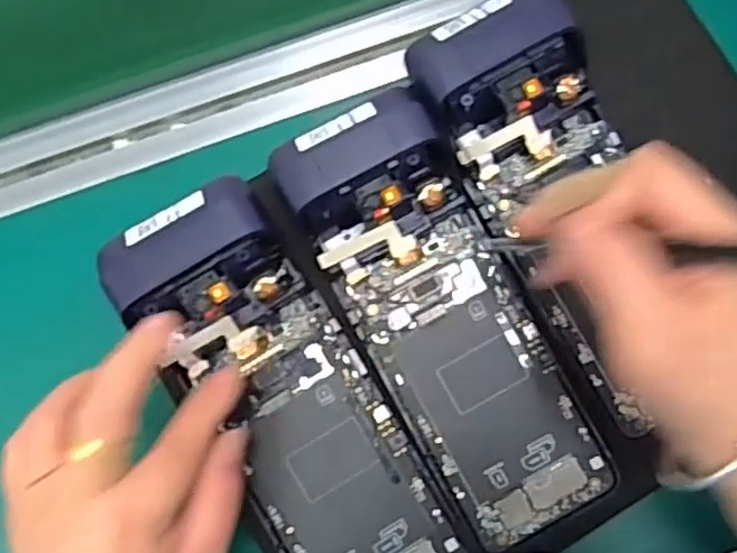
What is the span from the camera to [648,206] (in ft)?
0.789

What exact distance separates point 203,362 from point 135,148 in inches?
5.51

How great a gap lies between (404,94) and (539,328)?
0.132 metres

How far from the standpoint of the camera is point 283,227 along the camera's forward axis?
1.189 ft

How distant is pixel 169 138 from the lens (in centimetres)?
41.6

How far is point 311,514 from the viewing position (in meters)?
0.346

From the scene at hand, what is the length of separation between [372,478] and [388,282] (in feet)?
0.322

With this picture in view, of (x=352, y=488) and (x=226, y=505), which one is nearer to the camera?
(x=226, y=505)

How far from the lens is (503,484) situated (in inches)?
13.32

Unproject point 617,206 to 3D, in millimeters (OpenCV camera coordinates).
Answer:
(89, -24, 242)

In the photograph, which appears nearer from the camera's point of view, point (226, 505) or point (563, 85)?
point (226, 505)

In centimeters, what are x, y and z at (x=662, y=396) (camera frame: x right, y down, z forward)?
(10.3, 4.2, 23.3)

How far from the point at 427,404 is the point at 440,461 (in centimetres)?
2.9

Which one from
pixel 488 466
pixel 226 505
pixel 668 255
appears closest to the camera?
pixel 668 255

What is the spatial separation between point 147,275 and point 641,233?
0.716 ft

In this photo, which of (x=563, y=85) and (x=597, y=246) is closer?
(x=597, y=246)

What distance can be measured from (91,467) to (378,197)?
0.165m

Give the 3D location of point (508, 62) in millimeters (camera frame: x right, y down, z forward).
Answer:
(68, -101, 335)

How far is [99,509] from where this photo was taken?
27.3cm

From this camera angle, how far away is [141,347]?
293 mm

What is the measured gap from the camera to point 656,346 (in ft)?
0.756

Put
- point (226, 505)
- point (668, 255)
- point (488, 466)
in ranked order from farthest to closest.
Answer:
point (488, 466), point (226, 505), point (668, 255)

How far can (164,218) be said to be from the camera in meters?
0.340
